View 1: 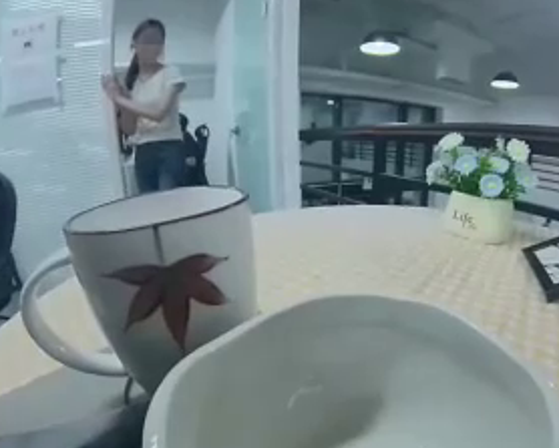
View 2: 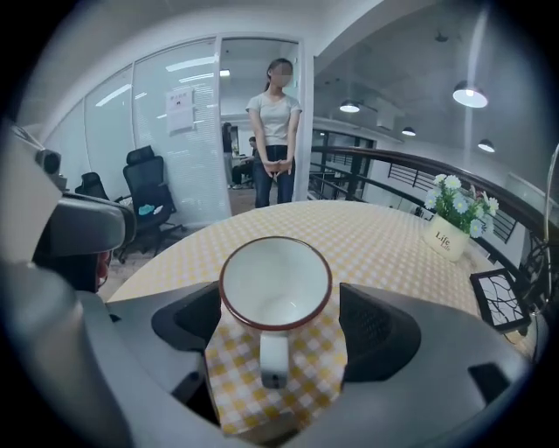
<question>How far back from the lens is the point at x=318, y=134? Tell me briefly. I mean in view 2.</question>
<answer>Somewhere near 3.940 metres.</answer>
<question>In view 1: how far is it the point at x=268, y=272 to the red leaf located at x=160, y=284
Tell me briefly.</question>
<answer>0.286 metres</answer>
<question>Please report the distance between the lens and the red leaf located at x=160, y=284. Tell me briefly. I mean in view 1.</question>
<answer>0.100 metres from the camera.</answer>
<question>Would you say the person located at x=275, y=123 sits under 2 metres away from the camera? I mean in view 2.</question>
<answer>Yep</answer>
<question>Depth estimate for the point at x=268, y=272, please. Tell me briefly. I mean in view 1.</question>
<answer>The camera is 0.382 metres from the point at x=268, y=272.</answer>
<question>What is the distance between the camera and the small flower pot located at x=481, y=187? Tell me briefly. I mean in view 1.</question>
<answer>It's roughly 0.377 metres from the lens.</answer>
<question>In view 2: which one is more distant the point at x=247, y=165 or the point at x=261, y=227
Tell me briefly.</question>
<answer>Probably the point at x=247, y=165.</answer>
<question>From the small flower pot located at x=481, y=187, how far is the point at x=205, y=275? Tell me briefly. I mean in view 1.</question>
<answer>About 0.421 metres.</answer>
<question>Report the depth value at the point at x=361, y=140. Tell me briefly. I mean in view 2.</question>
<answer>4.240 metres from the camera.</answer>
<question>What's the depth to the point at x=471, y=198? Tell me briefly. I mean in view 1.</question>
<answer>Roughly 0.421 metres from the viewpoint.</answer>
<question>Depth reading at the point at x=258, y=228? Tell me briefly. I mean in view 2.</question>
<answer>It's 0.291 metres away.</answer>
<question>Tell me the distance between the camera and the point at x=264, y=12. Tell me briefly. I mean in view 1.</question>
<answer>1.710 metres or so.</answer>
